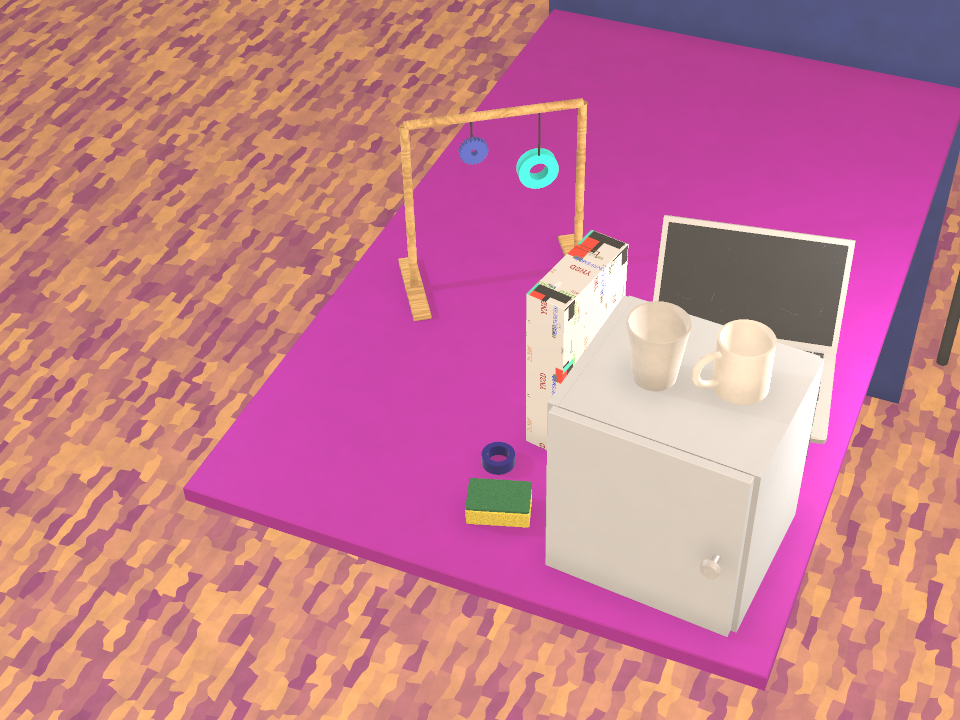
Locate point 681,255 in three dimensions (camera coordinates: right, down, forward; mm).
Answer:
(325, -169, 2379)

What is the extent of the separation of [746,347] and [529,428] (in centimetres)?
44.5

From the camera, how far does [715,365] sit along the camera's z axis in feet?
6.114

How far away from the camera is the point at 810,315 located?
2358 mm

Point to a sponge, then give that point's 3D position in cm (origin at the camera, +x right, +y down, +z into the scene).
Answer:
(499, 502), at (2.8, 20.4, 211.2)

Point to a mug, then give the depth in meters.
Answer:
(740, 362), 1.819 meters

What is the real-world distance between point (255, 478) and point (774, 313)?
2.832 feet

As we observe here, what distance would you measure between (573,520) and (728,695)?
1125mm

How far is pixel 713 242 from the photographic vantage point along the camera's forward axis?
7.746 ft

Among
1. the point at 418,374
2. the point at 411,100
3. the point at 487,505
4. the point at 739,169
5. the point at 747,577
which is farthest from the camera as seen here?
the point at 411,100

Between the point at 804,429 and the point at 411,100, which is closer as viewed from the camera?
the point at 804,429

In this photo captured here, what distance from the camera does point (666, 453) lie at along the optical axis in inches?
71.13

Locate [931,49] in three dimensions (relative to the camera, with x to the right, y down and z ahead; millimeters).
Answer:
(895, -616, 2924)

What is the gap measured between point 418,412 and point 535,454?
7.99 inches

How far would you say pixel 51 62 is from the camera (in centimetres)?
476.4

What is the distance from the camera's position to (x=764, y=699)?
2.928 metres

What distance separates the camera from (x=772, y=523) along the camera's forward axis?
196.5cm

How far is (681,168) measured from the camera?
2.768m

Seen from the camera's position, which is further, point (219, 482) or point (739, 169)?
point (739, 169)
